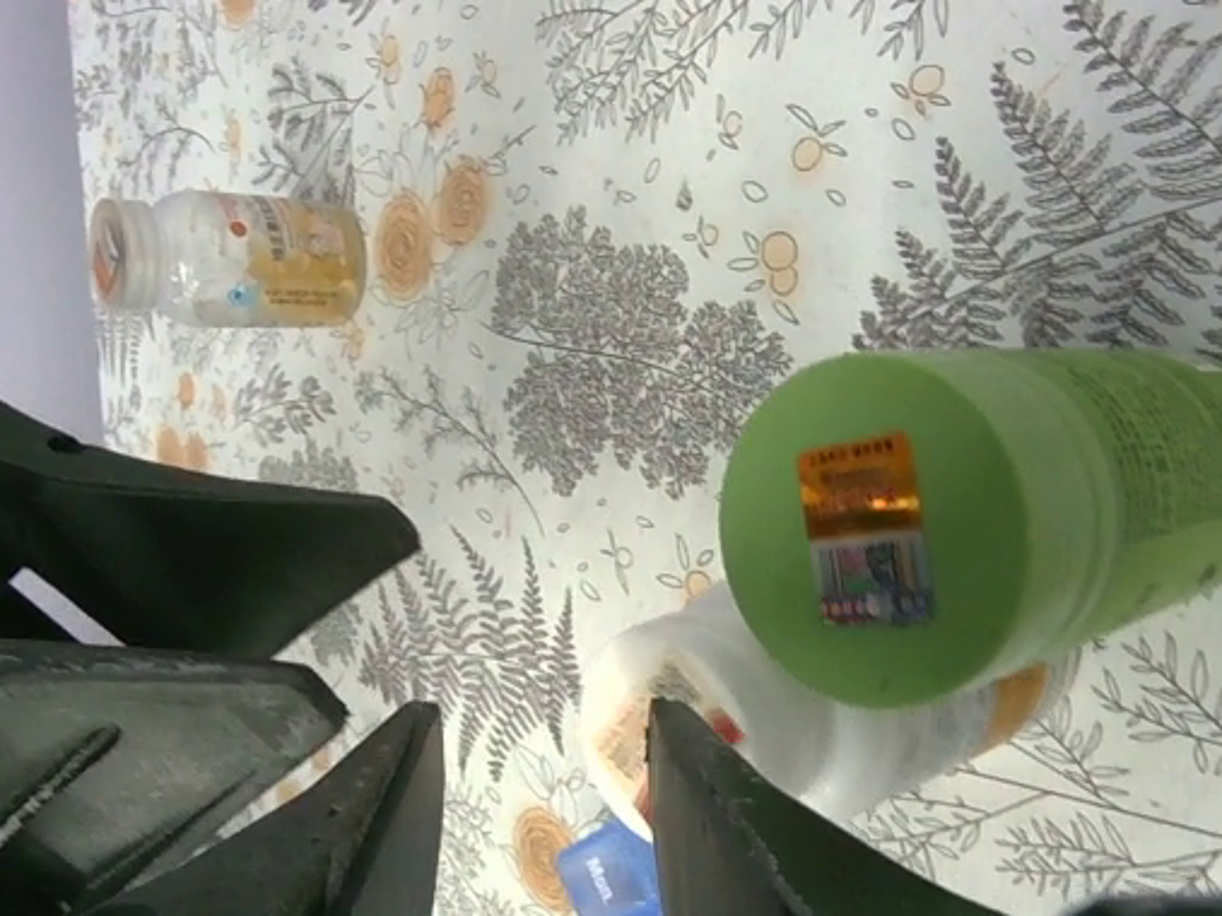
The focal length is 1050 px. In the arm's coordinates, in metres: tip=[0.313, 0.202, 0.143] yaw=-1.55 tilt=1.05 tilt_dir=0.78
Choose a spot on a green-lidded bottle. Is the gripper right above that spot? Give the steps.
Green-lidded bottle: at (989, 500)
Spot straight below the gripper: (688, 679)
Gap right in the picture ≈ 0.048 m
Gap up in the picture ≈ 0.032 m
Picture right, in the arm's axes = (cos(yaw), sin(yaw)) = (cos(-1.55), sin(-1.55)) = (0.021, -1.000)
Picture up, in the arm's axes = (-sin(yaw), cos(yaw)) = (1.000, 0.021)
Move = gap right × picture right + gap up × picture up = 0.048 × (0.021, -1.000) + 0.032 × (1.000, 0.021) = (0.033, -0.047) m
New position = tip + move = (0.313, 0.202) + (0.033, -0.047) = (0.346, 0.155) m
Distance to move = √(0.033² + (-0.047)²) = 0.057 m
Lined up (within 0.02 m)? 0.057 ≥ 0.02, so no
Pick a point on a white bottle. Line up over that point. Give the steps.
White bottle: at (222, 259)
Spot straight below the gripper: (688, 679)
Gap right in the picture ≈ -0.275 m
Gap up in the picture ≈ 0.093 m
Picture right, in the arm's axes = (cos(yaw), sin(yaw)) = (cos(-1.55), sin(-1.55)) = (0.021, -1.000)
Picture up, in the arm's axes = (-sin(yaw), cos(yaw)) = (1.000, 0.021)
Move = gap right × picture right + gap up × picture up = -0.275 × (0.021, -1.000) + 0.093 × (1.000, 0.021) = (0.087, 0.277) m
New position = tip + move = (0.313, 0.202) + (0.087, 0.277) = (0.400, 0.479) m
Distance to move = √(0.087² + 0.277²) = 0.290 m
Lined up before the move (within 0.02 m)? 0.290 ≥ 0.02, so no
